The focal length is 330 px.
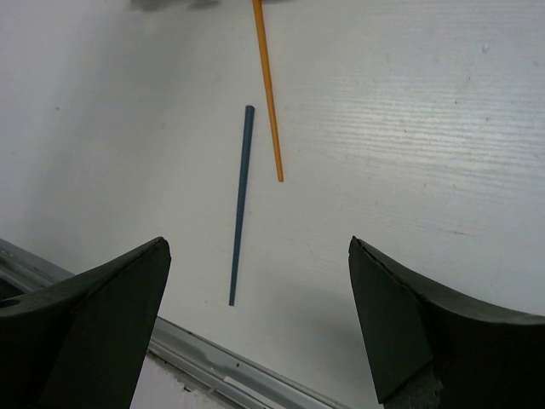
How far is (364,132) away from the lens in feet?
0.867

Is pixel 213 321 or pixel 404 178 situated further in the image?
pixel 213 321

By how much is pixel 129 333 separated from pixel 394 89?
24.2cm

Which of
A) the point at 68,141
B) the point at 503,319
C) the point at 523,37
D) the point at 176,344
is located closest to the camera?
the point at 503,319

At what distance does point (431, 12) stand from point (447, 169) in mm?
117

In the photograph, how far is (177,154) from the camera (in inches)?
13.81

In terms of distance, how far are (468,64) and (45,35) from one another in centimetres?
53.2

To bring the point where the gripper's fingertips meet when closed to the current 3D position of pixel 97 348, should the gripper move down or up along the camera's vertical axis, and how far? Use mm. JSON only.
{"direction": "down", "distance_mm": 21}

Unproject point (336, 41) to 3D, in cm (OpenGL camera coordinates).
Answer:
(5.3, 13.9, -27.5)

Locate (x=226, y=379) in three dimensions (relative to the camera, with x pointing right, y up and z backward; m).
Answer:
(-0.046, -0.166, -0.325)

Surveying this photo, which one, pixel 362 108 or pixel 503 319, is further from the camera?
pixel 362 108

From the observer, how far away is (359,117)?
0.266m

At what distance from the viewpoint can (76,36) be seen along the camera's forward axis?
43.2cm

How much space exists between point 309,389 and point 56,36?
53.8cm

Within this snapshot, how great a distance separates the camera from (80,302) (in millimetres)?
81

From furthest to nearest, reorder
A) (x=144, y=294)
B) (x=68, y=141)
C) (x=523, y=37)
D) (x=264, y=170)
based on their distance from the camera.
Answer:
(x=68, y=141) > (x=264, y=170) > (x=523, y=37) > (x=144, y=294)

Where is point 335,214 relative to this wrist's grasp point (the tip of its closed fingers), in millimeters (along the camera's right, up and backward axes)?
(58, 13, -124)

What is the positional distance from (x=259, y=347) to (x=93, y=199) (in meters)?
0.274

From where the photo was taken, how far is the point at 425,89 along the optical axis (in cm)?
24.4

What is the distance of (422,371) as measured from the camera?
0.256 ft

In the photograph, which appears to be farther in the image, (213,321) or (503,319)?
(213,321)

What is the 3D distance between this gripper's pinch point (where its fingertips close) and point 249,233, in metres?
0.162

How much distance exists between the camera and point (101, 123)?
407 mm

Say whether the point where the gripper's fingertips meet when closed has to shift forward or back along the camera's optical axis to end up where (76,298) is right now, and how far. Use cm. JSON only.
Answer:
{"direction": "back", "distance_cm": 6.9}

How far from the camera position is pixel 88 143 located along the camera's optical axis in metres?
0.419

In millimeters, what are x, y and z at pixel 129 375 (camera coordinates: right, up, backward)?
(-47, -54, -108)

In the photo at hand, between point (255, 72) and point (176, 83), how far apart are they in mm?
96
